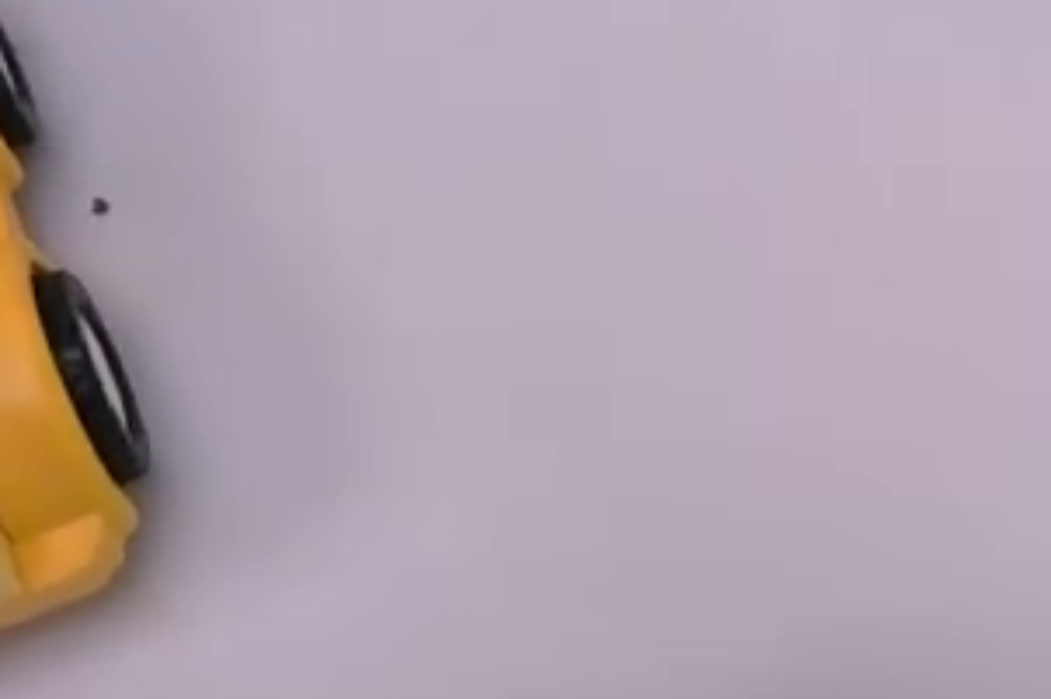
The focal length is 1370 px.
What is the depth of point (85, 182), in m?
0.183
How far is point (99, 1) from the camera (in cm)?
19.3
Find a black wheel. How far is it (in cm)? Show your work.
Position in the image: (85, 349)
Edge pixels: (54, 271), (132, 479)
Span in the image = sqrt((132 - 54)**2 + (479 - 271)**2) = 222 px
True span ~ 2.5 cm
Distance = focal length * true span / span in the image = 1370 * 2.5 / 222 = 15.4 cm
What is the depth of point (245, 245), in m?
0.183
